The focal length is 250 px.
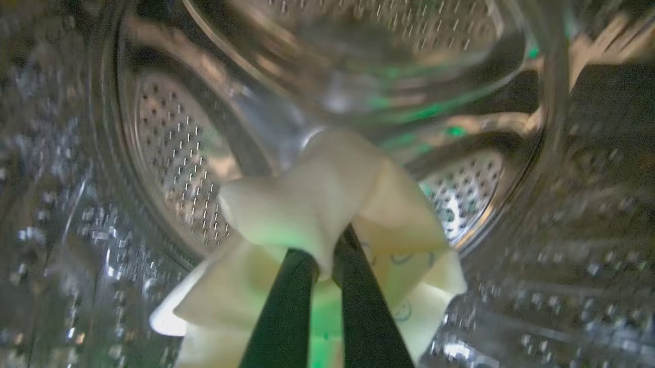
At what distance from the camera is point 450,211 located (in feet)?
0.935

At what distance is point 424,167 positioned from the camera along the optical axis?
273 mm

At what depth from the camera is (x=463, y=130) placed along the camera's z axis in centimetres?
26.4

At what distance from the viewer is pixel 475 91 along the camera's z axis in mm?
252

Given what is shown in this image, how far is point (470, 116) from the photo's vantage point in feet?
0.853
